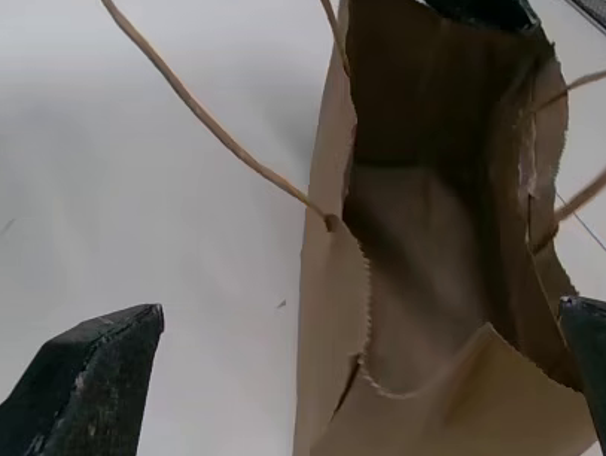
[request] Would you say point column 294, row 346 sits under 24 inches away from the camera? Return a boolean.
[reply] True
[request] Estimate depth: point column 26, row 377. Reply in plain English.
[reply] Point column 26, row 377 sits 7.0 centimetres from the camera.
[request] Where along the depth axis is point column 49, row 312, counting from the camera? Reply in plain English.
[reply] From where the picture was taken, point column 49, row 312 is about 28.9 centimetres away.
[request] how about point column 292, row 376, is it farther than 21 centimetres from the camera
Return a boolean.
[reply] True
